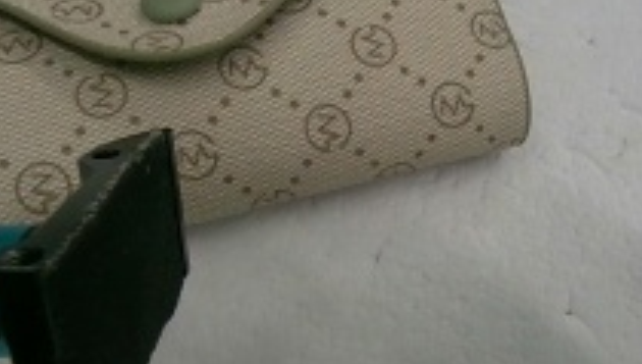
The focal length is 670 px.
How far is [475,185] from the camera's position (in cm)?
13.7

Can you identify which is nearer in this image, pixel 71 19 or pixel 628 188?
pixel 71 19

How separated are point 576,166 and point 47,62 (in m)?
0.105

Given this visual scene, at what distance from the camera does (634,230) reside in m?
0.130

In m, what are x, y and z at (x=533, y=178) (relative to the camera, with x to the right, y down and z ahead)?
(0.045, -0.001, 0.137)

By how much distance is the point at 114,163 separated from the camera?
88mm

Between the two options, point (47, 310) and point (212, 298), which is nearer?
point (47, 310)

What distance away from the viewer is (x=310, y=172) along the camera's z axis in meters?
0.121

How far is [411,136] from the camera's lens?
0.123m

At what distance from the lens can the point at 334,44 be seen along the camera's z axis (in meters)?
0.121

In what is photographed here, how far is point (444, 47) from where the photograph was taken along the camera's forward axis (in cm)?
12.4

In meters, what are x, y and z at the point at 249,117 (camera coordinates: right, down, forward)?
(-0.012, -0.011, 0.117)

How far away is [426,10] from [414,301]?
2.16 inches

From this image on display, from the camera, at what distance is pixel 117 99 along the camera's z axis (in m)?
0.114

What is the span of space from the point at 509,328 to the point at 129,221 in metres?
0.071

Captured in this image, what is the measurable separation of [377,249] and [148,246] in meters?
0.051

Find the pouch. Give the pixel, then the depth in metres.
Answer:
(243, 93), 0.117 metres

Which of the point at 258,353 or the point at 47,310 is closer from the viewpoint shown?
the point at 47,310
